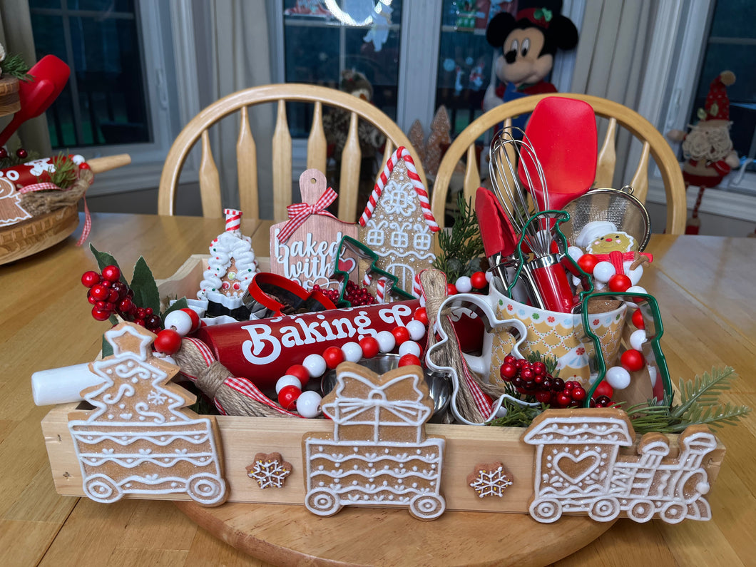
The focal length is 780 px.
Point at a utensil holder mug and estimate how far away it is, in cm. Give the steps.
Pixel: (552, 339)
Endpoints: (466, 356), (620, 339)
Size in the image = √((620 - 466)² + (356 - 339)²) = 155 px
Real size ≈ 10.5 cm
Depth = focal length × real size / size in the image = 780 × 10.5 / 155 = 52.8 cm
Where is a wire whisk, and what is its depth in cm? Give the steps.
Pixel: (516, 185)
Endpoints: (503, 128), (540, 255)
Size in the image = √((540 - 503)² + (255 - 128)²) = 132 px
Real size ≈ 9.9 cm
Depth = focal length × real size / size in the image = 780 × 9.9 / 132 = 58.5 cm
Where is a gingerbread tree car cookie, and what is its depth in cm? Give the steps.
Pixel: (143, 428)
Endpoints: (105, 333), (204, 504)
Size in the image = √((204 - 105)² + (504 - 333)²) = 198 px
Real size ≈ 12.1 cm
Depth = focal length × real size / size in the image = 780 × 12.1 / 198 = 47.7 cm
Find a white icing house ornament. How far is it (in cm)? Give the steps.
Pixel: (400, 221)
Endpoints: (397, 148), (404, 290)
Size in the image = √((404 - 397)² + (290 - 148)²) = 142 px
Real size ≈ 12.3 cm
Depth = focal length × real size / size in the image = 780 × 12.3 / 142 = 67.6 cm
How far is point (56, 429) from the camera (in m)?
0.479
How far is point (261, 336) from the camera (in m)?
0.553
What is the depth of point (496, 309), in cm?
54.2
